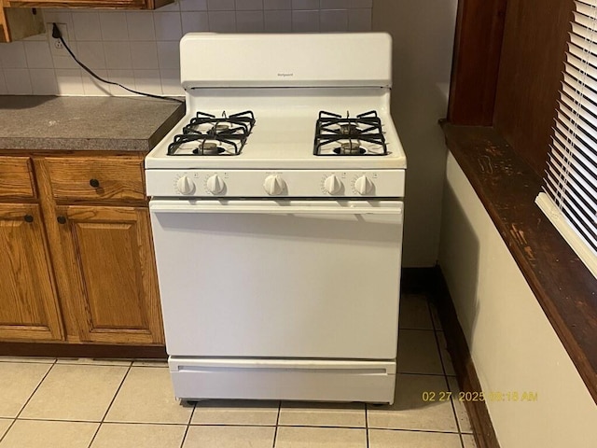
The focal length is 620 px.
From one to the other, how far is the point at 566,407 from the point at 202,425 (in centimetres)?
116

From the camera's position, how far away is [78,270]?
6.81ft

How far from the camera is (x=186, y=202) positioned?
1713 millimetres

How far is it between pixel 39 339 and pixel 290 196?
45.6 inches

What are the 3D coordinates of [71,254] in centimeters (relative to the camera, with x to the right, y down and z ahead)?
(-75, 10, 205)

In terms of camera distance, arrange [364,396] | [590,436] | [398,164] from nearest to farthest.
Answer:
[590,436]
[398,164]
[364,396]

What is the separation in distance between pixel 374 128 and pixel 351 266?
454 millimetres

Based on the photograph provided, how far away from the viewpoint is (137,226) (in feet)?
6.50

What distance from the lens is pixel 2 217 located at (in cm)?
201

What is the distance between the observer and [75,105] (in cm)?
229

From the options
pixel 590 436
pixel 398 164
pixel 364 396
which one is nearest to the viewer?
pixel 590 436

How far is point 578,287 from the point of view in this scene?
4.08ft

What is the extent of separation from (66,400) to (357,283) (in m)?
1.09

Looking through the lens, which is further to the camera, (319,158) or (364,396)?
(364,396)

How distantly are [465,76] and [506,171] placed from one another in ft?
1.71

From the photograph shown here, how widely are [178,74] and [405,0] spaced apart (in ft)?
2.90

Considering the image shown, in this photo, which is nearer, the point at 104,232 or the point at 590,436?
the point at 590,436

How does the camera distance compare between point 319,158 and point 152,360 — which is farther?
point 152,360

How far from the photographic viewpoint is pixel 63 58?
2.37 m

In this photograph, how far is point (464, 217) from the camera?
7.07ft

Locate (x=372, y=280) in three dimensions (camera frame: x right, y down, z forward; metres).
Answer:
(0.21, 0.16, 1.79)

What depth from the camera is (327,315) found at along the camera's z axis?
6.06 feet

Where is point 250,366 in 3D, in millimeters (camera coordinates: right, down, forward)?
(-151, 446, 1938)
